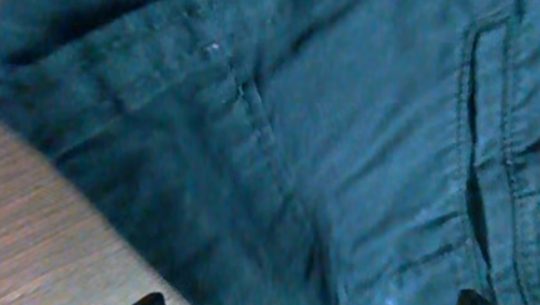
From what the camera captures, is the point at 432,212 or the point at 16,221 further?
the point at 432,212

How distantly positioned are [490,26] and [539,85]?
4.0 cm

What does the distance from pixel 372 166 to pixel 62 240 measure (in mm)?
127

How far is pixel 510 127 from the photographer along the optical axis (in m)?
0.178

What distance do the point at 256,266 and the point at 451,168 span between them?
0.098m

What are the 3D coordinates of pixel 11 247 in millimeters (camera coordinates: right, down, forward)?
(-96, 36, 161)

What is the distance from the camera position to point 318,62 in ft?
0.532

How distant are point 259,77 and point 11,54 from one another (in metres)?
0.085

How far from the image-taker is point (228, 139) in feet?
0.542

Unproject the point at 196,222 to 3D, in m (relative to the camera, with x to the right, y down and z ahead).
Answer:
(-0.030, 0.029, 0.169)

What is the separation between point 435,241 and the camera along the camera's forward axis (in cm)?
18.4

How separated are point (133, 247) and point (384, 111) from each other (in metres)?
0.117

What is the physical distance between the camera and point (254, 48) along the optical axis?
0.158 m

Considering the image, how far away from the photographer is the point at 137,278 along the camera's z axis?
0.170 m

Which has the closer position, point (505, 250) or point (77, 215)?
point (77, 215)

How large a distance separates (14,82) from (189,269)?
9.3 centimetres

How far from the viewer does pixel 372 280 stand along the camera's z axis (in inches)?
7.30

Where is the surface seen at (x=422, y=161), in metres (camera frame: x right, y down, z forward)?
(0.069, 0.004, 0.176)

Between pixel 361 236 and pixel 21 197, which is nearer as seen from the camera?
pixel 21 197

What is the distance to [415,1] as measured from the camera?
0.160 metres

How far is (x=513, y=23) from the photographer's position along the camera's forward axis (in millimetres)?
167
